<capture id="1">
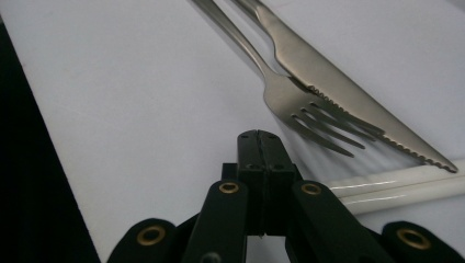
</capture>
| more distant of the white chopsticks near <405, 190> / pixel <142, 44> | pixel <142, 44> |
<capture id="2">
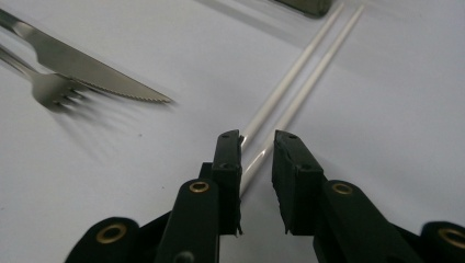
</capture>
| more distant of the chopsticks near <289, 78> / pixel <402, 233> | the chopsticks near <289, 78> |
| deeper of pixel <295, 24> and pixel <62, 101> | pixel <295, 24> |
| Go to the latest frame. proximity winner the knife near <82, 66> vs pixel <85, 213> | pixel <85, 213> |
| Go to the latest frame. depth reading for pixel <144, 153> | 13.4 centimetres |
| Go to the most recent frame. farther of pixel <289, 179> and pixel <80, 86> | pixel <80, 86> |
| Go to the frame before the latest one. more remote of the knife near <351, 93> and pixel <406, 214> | the knife near <351, 93> |
